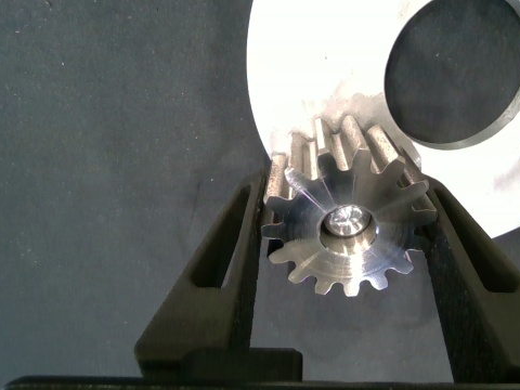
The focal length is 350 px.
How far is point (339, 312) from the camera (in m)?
0.171
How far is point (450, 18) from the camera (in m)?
0.114
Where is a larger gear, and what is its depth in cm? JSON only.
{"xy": [345, 221], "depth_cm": 10.7}
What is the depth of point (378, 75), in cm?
11.5
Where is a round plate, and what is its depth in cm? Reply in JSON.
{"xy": [310, 75], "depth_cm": 11.4}
